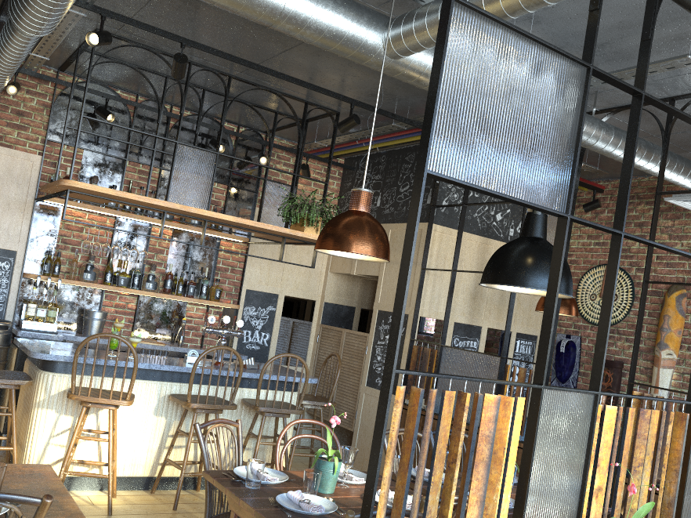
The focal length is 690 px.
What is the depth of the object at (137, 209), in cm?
665.0
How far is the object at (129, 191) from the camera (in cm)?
658.3
